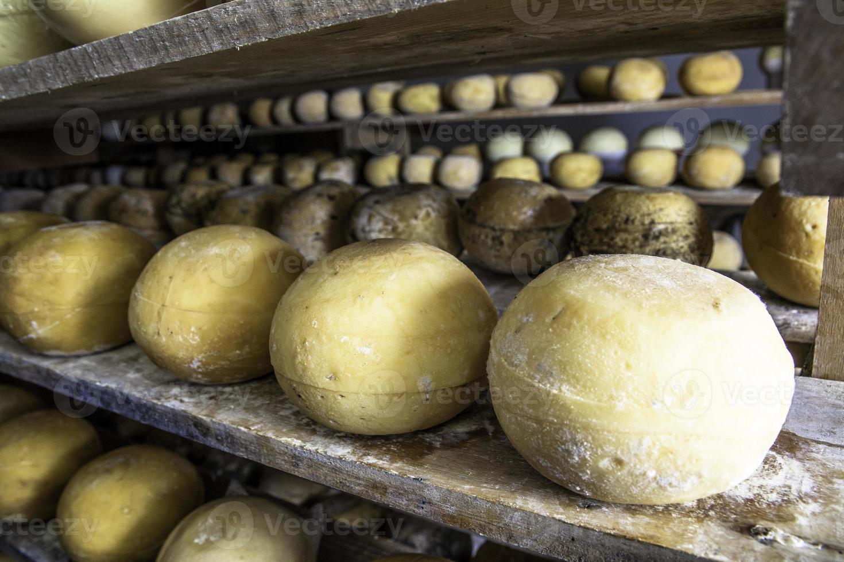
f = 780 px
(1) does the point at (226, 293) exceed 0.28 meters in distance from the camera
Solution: yes
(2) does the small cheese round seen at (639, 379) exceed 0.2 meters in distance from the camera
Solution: yes
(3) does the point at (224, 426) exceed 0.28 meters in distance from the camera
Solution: yes
